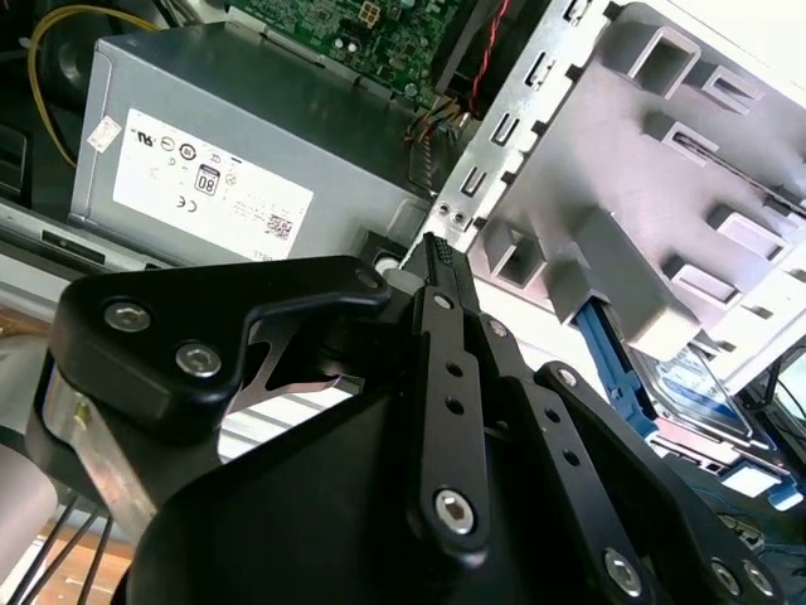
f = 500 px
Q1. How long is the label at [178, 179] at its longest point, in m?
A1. 0.078 meters.

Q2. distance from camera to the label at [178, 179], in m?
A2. 0.207 meters.

